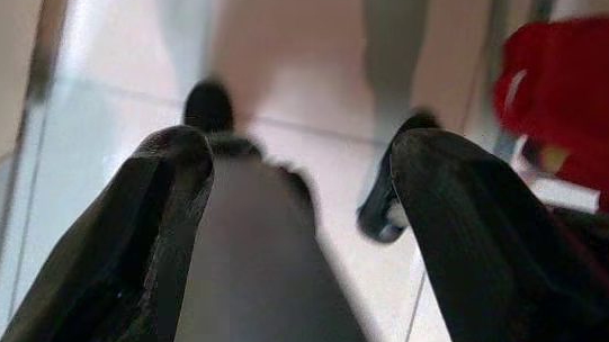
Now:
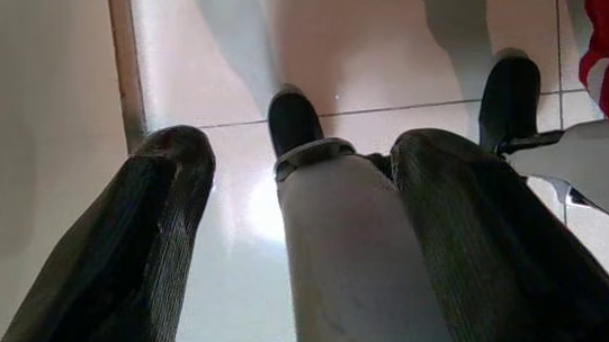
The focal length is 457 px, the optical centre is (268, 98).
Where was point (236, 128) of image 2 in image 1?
[150, 100]
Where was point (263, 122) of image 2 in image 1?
[180, 102]
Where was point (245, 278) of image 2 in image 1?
hidden
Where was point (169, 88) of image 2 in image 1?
[92, 41]
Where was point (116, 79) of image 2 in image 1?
[37, 13]
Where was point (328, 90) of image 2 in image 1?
[251, 94]
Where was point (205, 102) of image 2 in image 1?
[125, 67]
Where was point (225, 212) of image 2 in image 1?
hidden
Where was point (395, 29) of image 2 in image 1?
[332, 56]
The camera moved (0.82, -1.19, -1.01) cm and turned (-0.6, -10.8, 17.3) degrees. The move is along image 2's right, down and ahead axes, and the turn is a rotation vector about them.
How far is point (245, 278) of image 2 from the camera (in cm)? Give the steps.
Same point in image 1: hidden, so can't triangulate
Estimated depth ≈ 65.1 cm
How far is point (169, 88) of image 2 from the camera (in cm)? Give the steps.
Same point in image 1: (92, 41)
Lens distortion: small
Without the rotation = (92, 41) rotated by (0.6, 10.8, -17.3) degrees = (175, 79)
Parallax in y = 79 − 88 = -9 px, too small to triangulate
Estimated depth ≈ 61.4 cm
